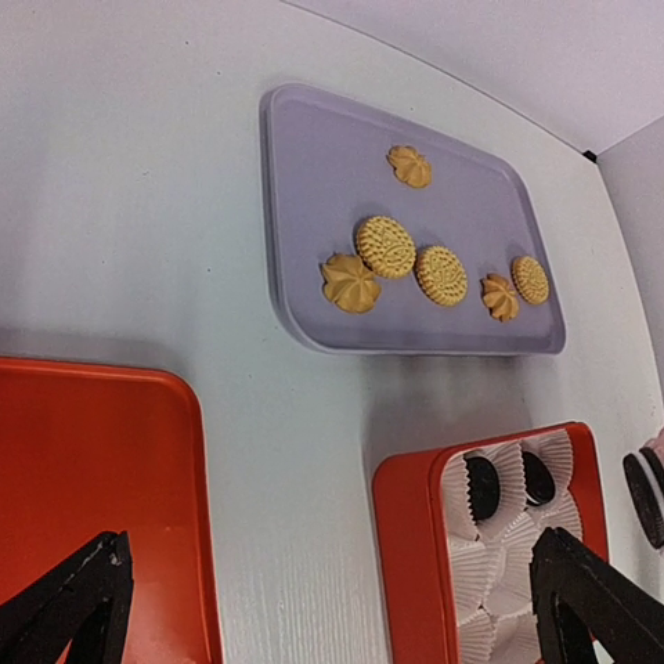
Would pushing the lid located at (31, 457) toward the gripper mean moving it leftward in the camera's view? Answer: No.
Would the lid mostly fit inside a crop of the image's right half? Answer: No.
